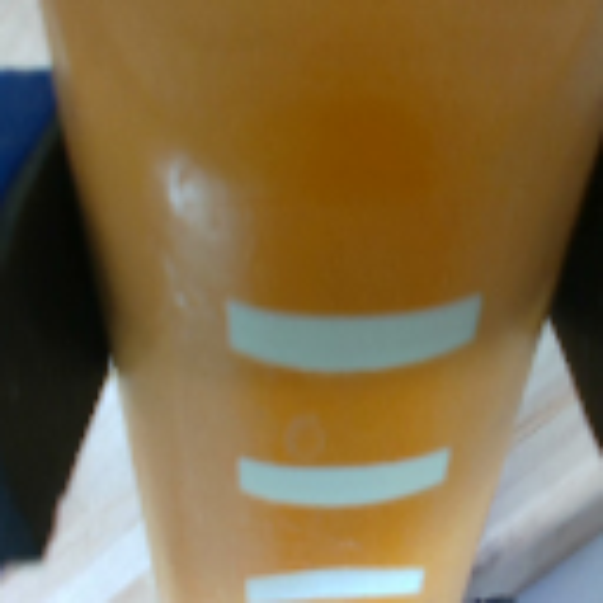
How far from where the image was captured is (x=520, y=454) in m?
0.54

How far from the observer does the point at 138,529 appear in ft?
1.67

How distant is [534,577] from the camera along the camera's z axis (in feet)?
2.02

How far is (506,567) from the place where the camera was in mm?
607

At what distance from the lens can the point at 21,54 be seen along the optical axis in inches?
13.57

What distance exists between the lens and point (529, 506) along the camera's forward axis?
573mm

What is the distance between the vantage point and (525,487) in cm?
56.2

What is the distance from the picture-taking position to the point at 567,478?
22.19 inches

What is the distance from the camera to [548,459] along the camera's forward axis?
1.803 ft

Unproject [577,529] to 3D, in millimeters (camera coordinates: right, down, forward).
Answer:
(280, 176, 598)

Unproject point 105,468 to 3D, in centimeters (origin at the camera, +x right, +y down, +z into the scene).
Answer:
(-15.9, 10.3, 47.6)
